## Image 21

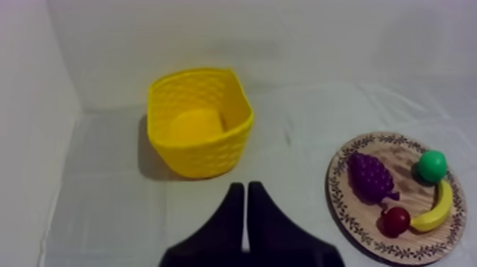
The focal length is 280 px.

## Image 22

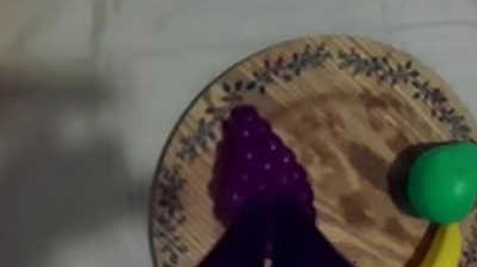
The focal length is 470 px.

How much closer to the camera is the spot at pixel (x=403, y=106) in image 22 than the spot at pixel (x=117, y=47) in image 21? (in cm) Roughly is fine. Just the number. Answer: 19
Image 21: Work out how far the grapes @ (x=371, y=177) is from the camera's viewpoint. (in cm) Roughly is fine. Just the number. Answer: 46
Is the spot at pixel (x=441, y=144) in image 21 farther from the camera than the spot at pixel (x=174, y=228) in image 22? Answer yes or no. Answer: Yes
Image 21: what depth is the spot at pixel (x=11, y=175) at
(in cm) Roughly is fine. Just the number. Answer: 37
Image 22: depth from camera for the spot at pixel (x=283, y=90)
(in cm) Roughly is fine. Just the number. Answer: 39
